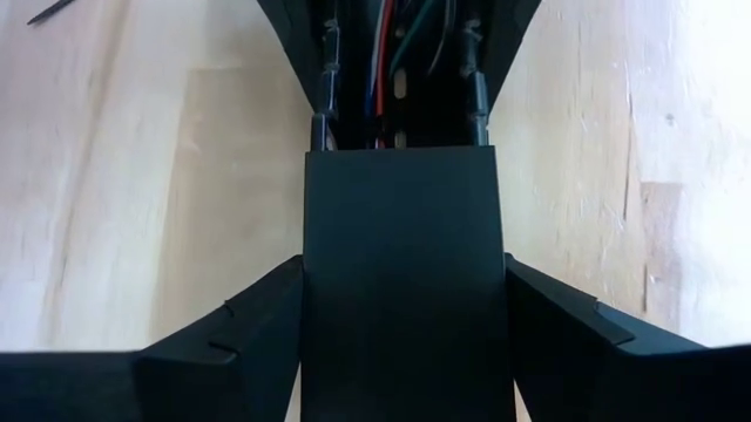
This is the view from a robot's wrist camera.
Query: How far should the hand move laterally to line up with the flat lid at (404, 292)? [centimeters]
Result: 0.4 centimeters left
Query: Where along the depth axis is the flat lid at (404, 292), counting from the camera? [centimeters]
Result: 9.1 centimeters
